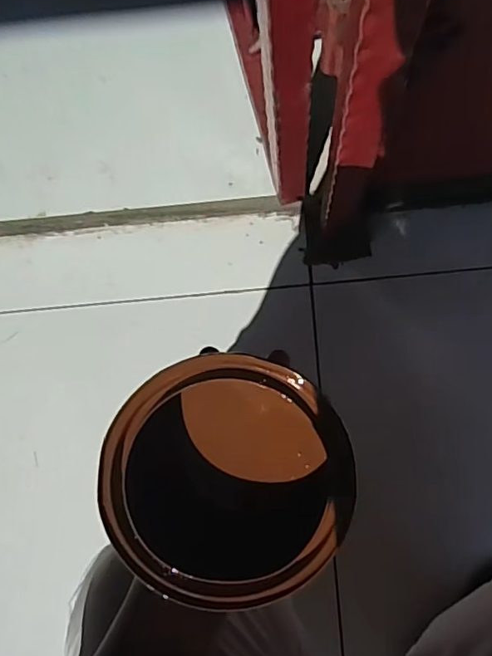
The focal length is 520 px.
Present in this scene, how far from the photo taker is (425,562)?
2.442ft

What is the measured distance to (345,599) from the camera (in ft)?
2.437

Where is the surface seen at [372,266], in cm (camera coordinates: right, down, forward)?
(19.6, -8.8, 80.7)

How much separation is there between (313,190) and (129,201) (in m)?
0.267

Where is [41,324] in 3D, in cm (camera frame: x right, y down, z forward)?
(-31.1, 0.1, 83.7)

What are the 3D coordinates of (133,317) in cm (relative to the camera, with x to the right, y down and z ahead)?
(-17.4, -1.0, 84.9)

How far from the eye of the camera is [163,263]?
2.768ft

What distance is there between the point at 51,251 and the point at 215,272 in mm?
258

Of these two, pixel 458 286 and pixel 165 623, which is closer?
pixel 165 623

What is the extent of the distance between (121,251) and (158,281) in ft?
0.231

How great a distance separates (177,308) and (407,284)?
0.358 meters

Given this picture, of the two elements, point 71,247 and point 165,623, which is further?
point 71,247

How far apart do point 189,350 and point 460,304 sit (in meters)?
0.424

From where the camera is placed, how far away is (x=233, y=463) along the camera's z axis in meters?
0.260

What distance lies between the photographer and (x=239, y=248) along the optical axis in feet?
2.698

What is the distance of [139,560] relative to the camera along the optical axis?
8.07 inches

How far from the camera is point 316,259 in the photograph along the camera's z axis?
2.637 feet

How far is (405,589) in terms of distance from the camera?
0.742m

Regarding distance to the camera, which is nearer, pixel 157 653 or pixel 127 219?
pixel 157 653

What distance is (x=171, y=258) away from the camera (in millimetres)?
842

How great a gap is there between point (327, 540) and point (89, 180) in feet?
2.350
